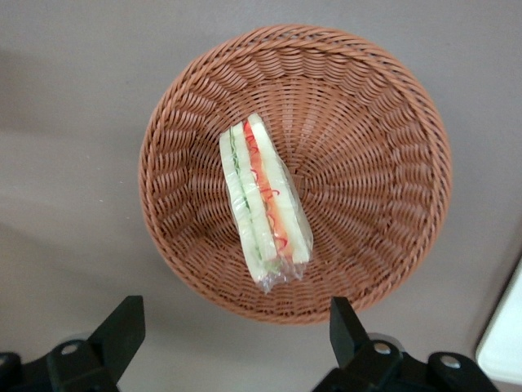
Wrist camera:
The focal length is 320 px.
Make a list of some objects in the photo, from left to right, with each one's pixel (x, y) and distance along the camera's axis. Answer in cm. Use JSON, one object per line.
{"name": "wrapped sandwich", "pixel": [275, 232], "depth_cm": 24.8}
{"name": "brown wicker basket", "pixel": [364, 145], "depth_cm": 32.2}
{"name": "white plastic object", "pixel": [499, 351], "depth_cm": 40.0}

